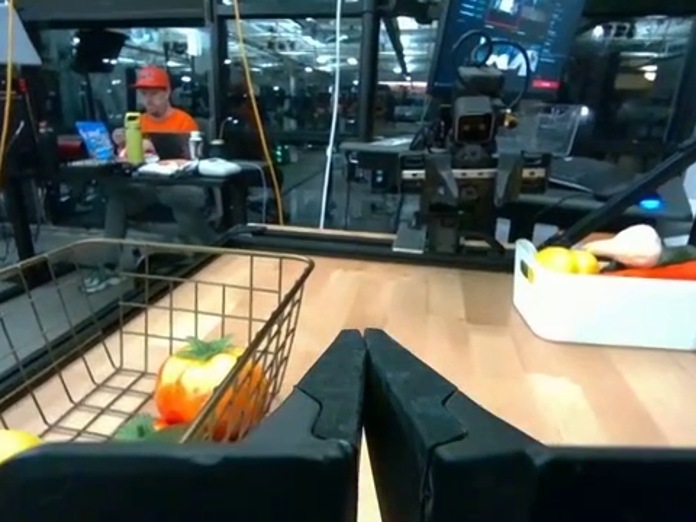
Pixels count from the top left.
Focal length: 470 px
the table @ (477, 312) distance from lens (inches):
23
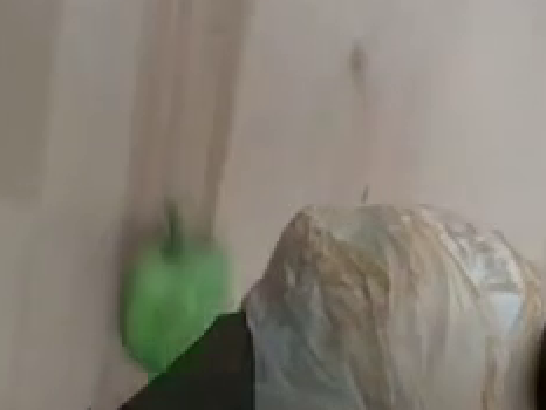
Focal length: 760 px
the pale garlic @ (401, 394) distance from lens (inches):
4
